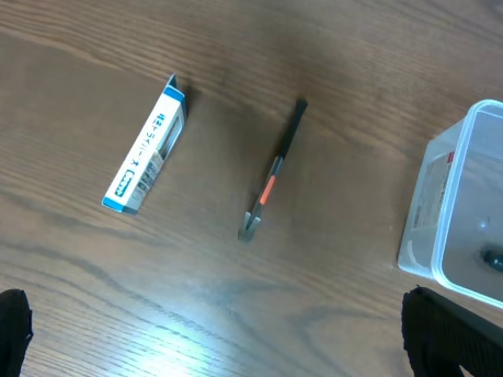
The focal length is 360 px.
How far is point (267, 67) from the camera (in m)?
0.449
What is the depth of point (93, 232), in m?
0.408
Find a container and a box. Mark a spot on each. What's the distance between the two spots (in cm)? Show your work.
Container: at (493, 200), depth ≈ 41.5 cm
Box: at (138, 173), depth ≈ 34.3 cm
Offset across the image ≈ 40.0 cm
Depth offset = 41.5 - 34.3 = 7.2 cm
Total distance = √(offset across the image² + depth offset²) = √(40.0² + 7.2²) = 40.6 cm
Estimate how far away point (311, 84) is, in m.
0.445
